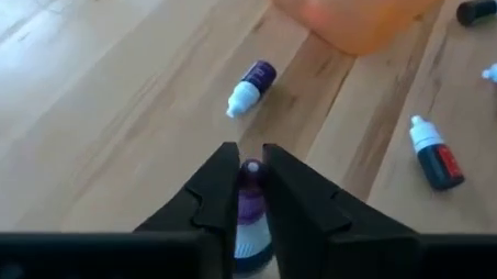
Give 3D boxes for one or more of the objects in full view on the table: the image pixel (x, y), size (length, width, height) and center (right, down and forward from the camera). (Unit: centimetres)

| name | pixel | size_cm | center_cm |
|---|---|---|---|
| small dropper bottle | [441, 169] | [4.7, 1.6, 1.8] | [11.4, 0.9, 23.6] |

